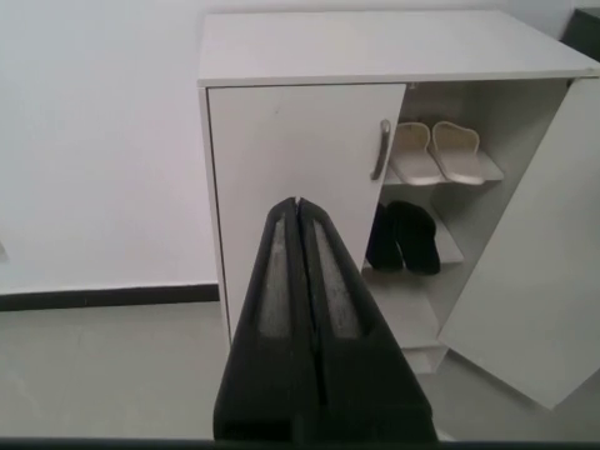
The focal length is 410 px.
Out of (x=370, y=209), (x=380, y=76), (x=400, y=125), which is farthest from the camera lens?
(x=400, y=125)

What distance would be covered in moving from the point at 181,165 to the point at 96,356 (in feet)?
2.039

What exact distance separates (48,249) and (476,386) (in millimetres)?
1230

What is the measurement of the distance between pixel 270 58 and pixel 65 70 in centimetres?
47.1

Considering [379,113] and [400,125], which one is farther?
[400,125]

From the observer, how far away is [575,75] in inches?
22.89

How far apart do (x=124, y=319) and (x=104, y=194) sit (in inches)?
17.24

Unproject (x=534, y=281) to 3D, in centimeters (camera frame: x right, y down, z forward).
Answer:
(45.3, 11.1, 83.4)

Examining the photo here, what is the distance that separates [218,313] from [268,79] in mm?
886

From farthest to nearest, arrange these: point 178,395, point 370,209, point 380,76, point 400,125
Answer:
point 178,395 → point 400,125 → point 370,209 → point 380,76

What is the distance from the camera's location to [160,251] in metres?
1.111

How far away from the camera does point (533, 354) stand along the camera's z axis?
0.917 metres

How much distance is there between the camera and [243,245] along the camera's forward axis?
2.284ft

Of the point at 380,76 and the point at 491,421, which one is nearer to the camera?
the point at 380,76

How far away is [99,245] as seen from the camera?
3.484 feet

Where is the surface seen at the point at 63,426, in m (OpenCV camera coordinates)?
(-0.599, 0.512, 0.978)

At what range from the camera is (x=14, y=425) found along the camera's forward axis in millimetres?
964

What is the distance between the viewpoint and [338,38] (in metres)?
0.628

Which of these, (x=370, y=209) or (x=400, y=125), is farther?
(x=400, y=125)

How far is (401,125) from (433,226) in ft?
0.908

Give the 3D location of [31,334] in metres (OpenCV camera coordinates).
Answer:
(-0.791, 0.323, 1.139)

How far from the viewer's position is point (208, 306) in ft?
4.111

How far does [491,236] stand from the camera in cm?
84.2
